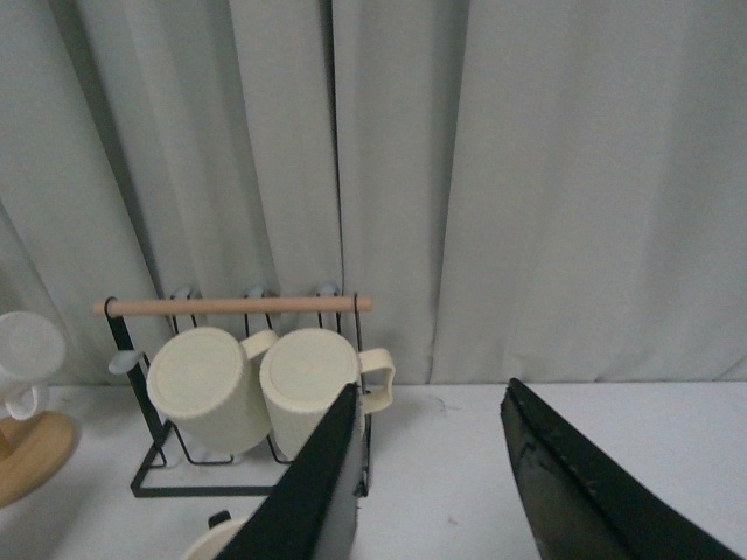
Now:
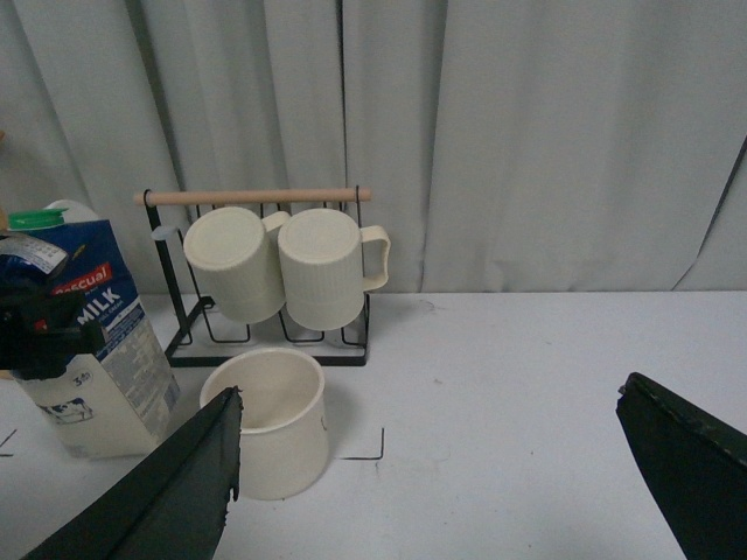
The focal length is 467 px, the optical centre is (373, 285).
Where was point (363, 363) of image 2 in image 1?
[365, 493]
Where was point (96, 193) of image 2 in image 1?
[55, 289]
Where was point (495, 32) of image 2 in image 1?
[519, 116]
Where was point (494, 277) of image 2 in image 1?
[512, 370]
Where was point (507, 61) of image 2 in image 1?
[532, 148]
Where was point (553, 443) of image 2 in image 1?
out of view
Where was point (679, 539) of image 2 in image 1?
on the gripper
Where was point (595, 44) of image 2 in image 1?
[638, 128]
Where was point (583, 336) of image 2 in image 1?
[619, 450]
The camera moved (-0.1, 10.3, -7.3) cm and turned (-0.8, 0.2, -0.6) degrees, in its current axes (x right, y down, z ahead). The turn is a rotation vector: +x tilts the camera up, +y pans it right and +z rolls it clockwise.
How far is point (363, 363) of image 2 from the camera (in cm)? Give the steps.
Same point in image 1: (365, 493)
Lens distortion: small
Without the rotation = (365, 493) rotated by (0.8, -0.2, 0.6) degrees = (361, 485)
Shift in y = 485 - 363 = 122 px
Pixels from centre = 485 - 285 = 200 px
Depth = (focal length × move down - pixels from centre × move ahead) / shift = (467 × 10.3 - 200 × (-7.3)) / 122 = (4810.1 - (-1460)) / 122 = 6270.1 / 122 = 51.4 cm
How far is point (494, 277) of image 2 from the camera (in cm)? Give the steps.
Same point in image 1: (512, 370)
Lens distortion: small
Without the rotation = (512, 370) rotated by (0.8, -0.2, 0.6) degrees = (509, 365)
Shift in y = 365 - 277 = 88 px
Pixels from centre = 365 - 285 = 80 px
Depth = (focal length × move down - pixels from centre × move ahead) / shift = (467 × 10.3 - 80 × (-7.3)) / 88 = (4810.1 - (-584)) / 88 = 5394.1 / 88 = 61.3 cm
